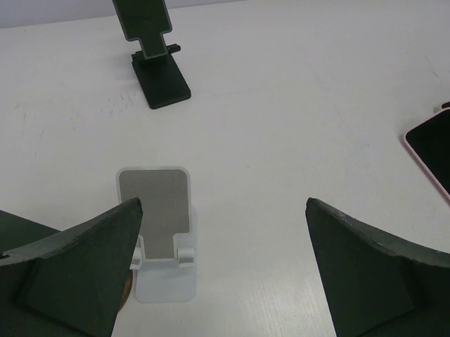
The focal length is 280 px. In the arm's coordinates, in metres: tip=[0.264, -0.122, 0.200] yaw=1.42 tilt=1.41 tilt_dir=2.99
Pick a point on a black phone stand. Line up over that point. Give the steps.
Black phone stand: pixel (144, 19)
Spot straight below the gripper: (223, 272)
Offset right in the picture ≈ -0.112 m
Offset up in the picture ≈ 0.312 m
Picture right, in the arm's axes = (cos(yaw), sin(yaw)) = (cos(1.42), sin(1.42)) = (0.150, 0.989)
Picture up, in the arm's axes = (-sin(yaw), cos(yaw)) = (-0.989, 0.150)
Move = offset right × picture right + offset up × picture up = -0.112 × (0.150, 0.989) + 0.312 × (-0.989, 0.150) = (-0.325, -0.064) m
Goal = tip + move = (0.264, -0.122) + (-0.325, -0.064) = (-0.061, -0.186) m
Distance to move = √((-0.325)² + (-0.064)²) = 0.331 m
Lined up to begin with (within 0.02 m)? 0.331 ≥ 0.02, so no
